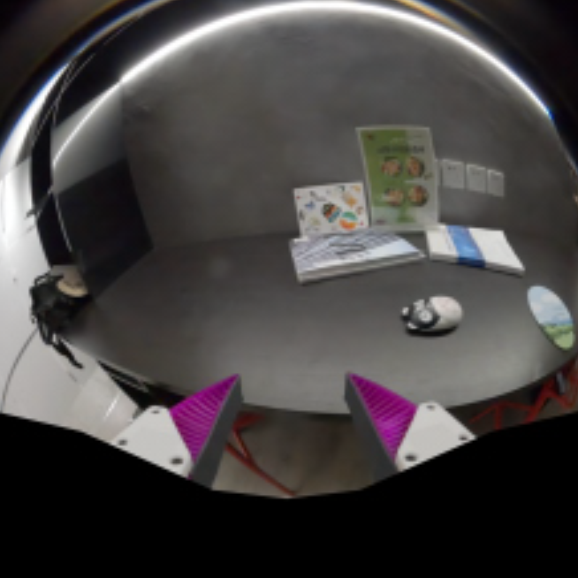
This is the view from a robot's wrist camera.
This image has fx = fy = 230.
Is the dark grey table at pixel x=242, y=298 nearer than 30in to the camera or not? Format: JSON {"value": true}
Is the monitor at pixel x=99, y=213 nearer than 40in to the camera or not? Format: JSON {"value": true}
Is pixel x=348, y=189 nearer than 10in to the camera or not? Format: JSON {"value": false}
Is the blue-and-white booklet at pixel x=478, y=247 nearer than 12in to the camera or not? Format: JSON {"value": false}
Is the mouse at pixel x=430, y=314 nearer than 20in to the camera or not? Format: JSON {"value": true}
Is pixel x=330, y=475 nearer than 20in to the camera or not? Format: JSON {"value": false}
